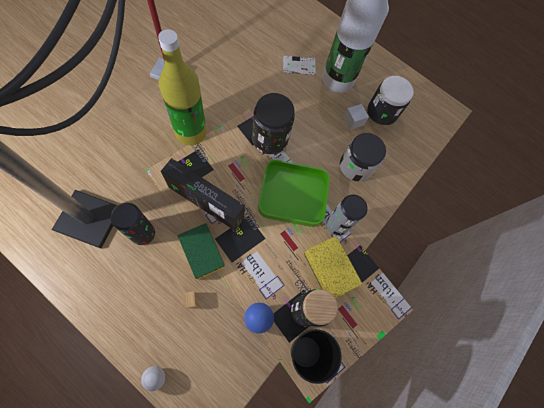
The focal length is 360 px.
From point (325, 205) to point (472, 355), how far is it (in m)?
0.444

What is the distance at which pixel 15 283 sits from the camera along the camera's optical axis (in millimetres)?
1444

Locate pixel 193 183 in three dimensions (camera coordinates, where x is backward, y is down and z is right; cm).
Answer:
(-73.5, -4.0, -15.8)

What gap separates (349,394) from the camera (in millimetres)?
1200

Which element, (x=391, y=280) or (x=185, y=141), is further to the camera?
(x=391, y=280)

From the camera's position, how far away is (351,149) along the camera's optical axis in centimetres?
79.8

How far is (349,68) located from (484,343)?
67.6cm

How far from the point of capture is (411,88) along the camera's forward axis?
854mm

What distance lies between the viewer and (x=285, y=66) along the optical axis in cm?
96.2

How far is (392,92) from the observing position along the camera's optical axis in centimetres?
84.5

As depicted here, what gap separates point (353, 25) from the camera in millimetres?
752

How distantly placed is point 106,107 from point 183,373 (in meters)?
0.631

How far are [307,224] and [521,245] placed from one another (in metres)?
0.573

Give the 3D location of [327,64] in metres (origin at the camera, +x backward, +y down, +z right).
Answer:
(-0.905, -0.347, 0.138)

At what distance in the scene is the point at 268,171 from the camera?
85.6cm

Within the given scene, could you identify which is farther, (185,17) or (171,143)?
(185,17)

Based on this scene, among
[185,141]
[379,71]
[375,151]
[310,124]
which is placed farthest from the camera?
[379,71]
